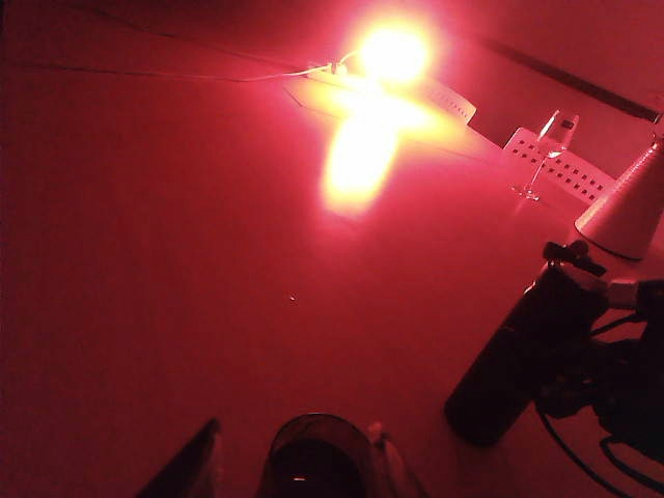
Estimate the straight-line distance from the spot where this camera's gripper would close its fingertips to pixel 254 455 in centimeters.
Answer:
35.1

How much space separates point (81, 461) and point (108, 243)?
0.982 feet

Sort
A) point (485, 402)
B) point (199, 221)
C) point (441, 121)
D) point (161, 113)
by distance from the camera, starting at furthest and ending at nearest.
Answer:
point (441, 121)
point (161, 113)
point (199, 221)
point (485, 402)

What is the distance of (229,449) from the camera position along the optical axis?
0.408 m

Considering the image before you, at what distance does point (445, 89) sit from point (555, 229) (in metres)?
0.990

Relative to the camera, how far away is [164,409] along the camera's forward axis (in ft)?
1.389

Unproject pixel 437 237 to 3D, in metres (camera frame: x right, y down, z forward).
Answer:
(0.179, -0.024, 0.874)

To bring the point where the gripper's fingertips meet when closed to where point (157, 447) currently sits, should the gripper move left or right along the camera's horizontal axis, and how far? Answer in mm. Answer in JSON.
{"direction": "left", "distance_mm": 142}

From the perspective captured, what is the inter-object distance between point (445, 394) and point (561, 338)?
0.180 m

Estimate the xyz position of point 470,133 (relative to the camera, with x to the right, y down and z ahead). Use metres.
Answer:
(0.441, -0.397, 1.604)

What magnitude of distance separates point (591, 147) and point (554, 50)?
503mm

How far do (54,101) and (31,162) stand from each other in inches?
10.08

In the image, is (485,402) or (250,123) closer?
(485,402)

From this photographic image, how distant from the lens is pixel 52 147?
74.8 cm

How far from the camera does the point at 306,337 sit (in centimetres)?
55.2

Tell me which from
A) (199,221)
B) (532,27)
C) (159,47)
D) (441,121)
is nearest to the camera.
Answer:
(199,221)

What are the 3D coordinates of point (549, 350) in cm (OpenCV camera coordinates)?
(17.9, 8.6, 40.6)

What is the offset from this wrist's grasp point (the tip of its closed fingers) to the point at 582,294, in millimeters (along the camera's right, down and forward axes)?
(203, -3, 284)

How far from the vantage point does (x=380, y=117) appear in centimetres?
144.8

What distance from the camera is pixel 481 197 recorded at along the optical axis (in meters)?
1.122

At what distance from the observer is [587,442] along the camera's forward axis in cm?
54.0

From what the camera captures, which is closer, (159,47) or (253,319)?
(253,319)

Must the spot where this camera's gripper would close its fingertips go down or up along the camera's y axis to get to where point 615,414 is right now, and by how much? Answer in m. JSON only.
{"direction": "down", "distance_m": 0.087}

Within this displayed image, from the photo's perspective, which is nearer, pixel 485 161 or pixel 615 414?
pixel 615 414

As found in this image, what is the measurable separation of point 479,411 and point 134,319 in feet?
1.210

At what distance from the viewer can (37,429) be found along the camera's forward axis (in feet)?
1.235

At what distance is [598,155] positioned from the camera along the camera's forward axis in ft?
7.290
